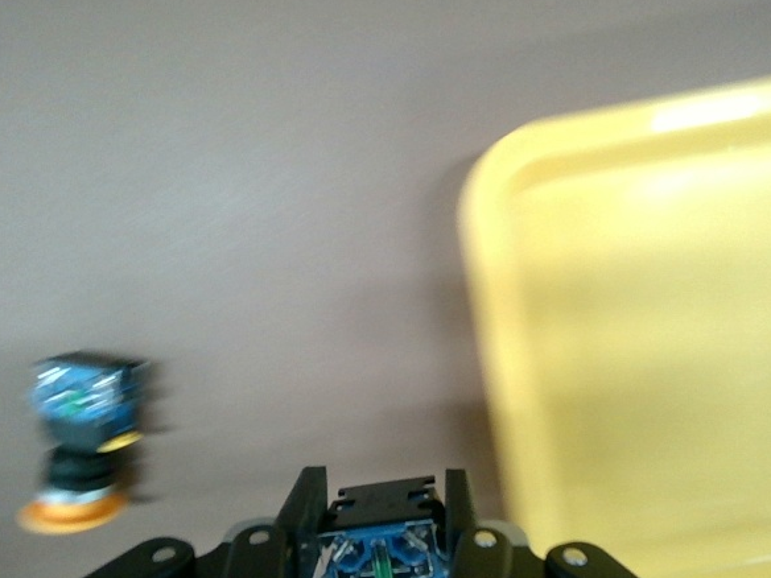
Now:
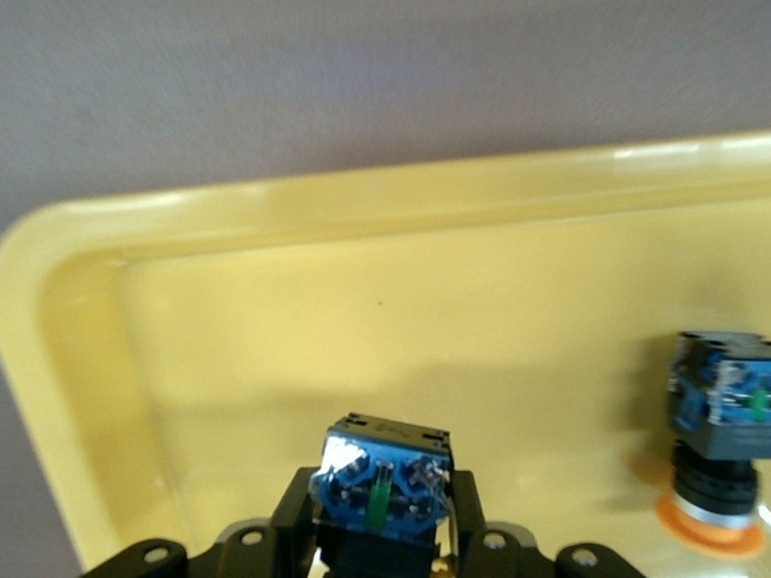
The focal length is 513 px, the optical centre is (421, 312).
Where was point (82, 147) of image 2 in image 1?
[491, 110]
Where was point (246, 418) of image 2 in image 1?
[591, 310]
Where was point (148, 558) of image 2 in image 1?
on the gripper
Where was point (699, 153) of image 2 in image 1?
out of view
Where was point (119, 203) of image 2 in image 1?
[562, 122]
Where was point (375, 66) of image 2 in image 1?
[687, 41]
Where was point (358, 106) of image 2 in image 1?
[676, 68]
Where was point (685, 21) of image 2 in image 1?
out of view
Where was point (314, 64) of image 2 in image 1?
[647, 43]
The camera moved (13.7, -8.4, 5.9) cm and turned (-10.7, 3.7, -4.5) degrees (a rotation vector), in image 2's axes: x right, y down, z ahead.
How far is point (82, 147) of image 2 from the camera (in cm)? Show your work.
In image 1: (491, 110)
Lens distortion: small
Corrected for the turn = (491, 110) rotated by (10.7, -3.7, 4.5) degrees = (484, -3)
Disparity in x = 484 - 82 = 402 px
Pixels from centre = 484 - 421 = 63 px
Depth = (focal length * move right - pixels from centre * move ahead) / disparity = (513 * 13.7 - 63 * 5.9) / 402 = (7028.1 - 371.7) / 402 = 6656.4 / 402 = 16.6 cm
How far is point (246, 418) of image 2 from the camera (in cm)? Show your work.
In image 1: (591, 310)
Lens distortion: small
Corrected for the turn = (591, 310) rotated by (10.7, -3.7, 4.5) degrees = (561, 226)
Disparity in x = 561 - 246 = 315 px
Pixels from centre = 561 - 421 = 140 px
Depth = (focal length * move right - pixels from centre * move ahead) / disparity = (513 * 13.7 - 140 * 5.9) / 315 = (7028.1 - 826) / 315 = 6202.1 / 315 = 19.7 cm
